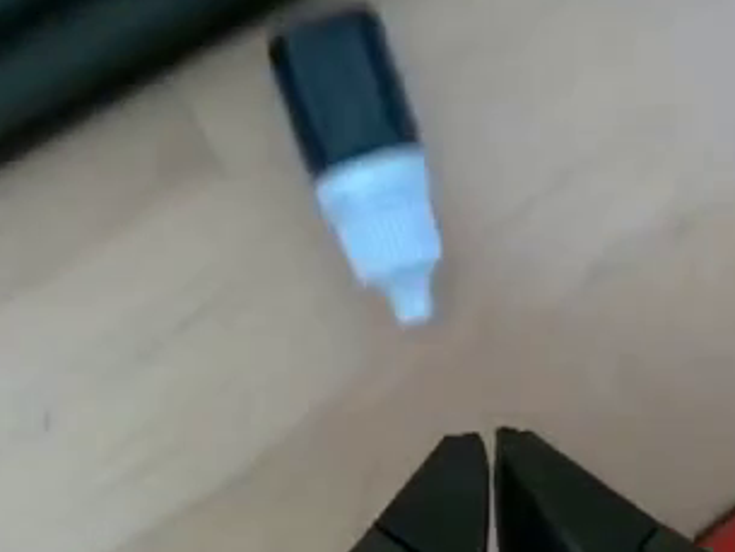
what length is the white cap @ column 369, row 189
Tell me briefly.
From one end to the other, the white cap @ column 369, row 189 is roughly 0.028 m.
From end to end, how long is the small white-capped bottle @ column 338, row 78? Tell me briefly.
Judging from the image, the small white-capped bottle @ column 338, row 78 is about 0.050 m long.
How wide does the hand have to open to take the small white-capped bottle @ column 338, row 78? Tell me briefly.
The width across the small white-capped bottle @ column 338, row 78 works out to 0.018 m.
Would you mind estimating how wide the white cap @ column 369, row 189 is? Tell me briefly.
The true width of the white cap @ column 369, row 189 is 0.015 m.
If I'm looking through this camera, how far away is the small white-capped bottle @ column 338, row 78? Tell me briefly.
The range from the camera to the small white-capped bottle @ column 338, row 78 is 0.120 m.
